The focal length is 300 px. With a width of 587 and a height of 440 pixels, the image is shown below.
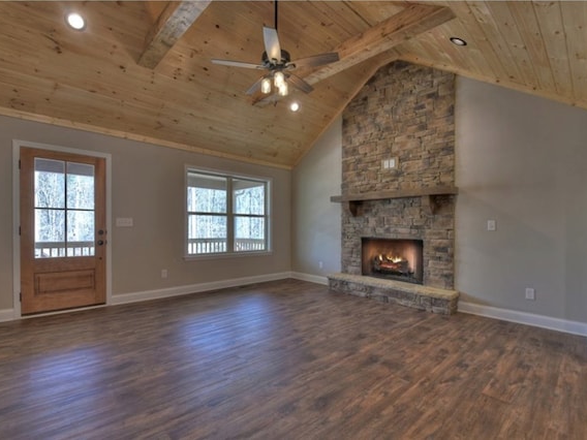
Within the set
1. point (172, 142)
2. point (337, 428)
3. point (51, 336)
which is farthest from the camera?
point (172, 142)

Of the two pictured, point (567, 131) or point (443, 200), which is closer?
point (567, 131)

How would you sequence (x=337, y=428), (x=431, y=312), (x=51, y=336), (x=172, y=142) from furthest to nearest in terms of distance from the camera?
1. (x=172, y=142)
2. (x=431, y=312)
3. (x=51, y=336)
4. (x=337, y=428)

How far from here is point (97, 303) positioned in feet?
14.4

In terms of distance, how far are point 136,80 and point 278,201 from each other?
11.8 ft

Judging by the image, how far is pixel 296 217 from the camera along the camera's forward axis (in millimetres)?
6864

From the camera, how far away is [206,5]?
2.66 m

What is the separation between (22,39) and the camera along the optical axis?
3.08 metres

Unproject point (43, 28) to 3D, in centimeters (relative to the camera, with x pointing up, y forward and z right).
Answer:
(196, 304, -255)

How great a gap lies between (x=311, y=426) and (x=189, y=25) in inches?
138

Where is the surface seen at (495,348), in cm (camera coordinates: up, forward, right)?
(-129, 311, 202)

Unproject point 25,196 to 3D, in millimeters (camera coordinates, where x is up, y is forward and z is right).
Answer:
(303, 3842, -3474)

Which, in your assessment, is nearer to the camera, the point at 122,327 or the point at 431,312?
the point at 122,327

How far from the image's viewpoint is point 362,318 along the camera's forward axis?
3.99 metres

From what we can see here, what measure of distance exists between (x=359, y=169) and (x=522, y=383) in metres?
3.91

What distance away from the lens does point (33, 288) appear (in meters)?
3.91

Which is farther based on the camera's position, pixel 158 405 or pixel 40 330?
pixel 40 330

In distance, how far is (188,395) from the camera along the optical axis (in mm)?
2189

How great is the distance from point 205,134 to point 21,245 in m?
3.01

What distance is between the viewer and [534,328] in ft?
12.2

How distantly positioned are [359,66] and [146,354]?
5149 millimetres

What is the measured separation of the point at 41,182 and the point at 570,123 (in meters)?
6.61

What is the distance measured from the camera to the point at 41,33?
10.1 feet
